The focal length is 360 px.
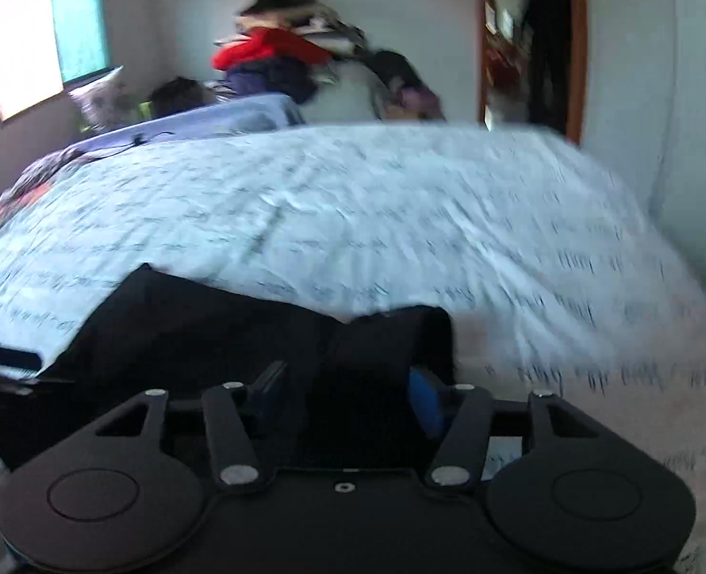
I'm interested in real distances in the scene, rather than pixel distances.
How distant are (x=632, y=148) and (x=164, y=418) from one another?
1.181m

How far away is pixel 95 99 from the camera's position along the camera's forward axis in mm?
1697

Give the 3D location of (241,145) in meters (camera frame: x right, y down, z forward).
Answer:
(-0.218, -0.279, 0.639)

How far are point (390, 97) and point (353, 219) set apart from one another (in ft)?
6.224

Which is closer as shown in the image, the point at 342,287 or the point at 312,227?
the point at 342,287

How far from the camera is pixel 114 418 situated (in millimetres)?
70

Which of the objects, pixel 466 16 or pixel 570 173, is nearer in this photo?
pixel 570 173

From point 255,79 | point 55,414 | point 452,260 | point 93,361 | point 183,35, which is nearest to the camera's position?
point 55,414

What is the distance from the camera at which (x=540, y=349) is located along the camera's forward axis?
20.1cm

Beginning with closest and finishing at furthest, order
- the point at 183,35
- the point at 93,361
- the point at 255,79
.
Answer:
the point at 93,361 < the point at 255,79 < the point at 183,35

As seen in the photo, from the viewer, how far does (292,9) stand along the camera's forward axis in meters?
1.657

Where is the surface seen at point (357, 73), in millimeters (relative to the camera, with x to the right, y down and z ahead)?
(33, -1247, 1817)

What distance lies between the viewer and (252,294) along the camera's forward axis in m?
0.277

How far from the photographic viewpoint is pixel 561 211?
0.328 m

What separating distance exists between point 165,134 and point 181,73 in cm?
184.1

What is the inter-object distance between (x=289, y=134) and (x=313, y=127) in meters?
0.058

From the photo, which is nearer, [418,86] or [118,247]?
[118,247]

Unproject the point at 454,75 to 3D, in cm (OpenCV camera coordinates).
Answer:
(66.6, -138.1, 197.7)

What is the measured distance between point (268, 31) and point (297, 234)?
1836 mm

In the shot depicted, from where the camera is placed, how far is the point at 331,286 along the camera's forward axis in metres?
0.274

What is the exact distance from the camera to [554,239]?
11.41 inches

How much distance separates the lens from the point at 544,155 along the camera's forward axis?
18.30 inches

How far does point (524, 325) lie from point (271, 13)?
2246 mm
